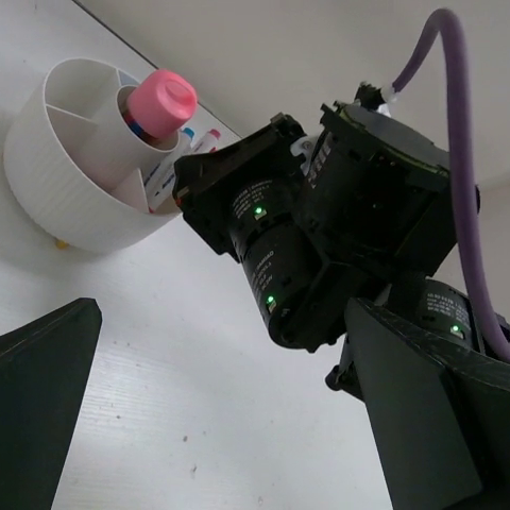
left/right shift for the pink-capped cylinder at 163,103 - Left by 4.7 cm.
